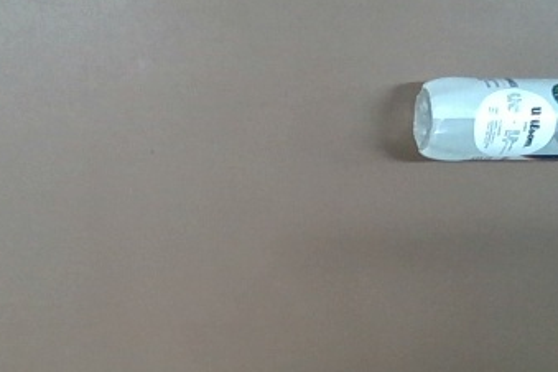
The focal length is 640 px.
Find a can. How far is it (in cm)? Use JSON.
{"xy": [466, 117], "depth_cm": 54.6}
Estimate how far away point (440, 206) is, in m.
0.636
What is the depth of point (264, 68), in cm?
61.3
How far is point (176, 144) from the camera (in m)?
0.631
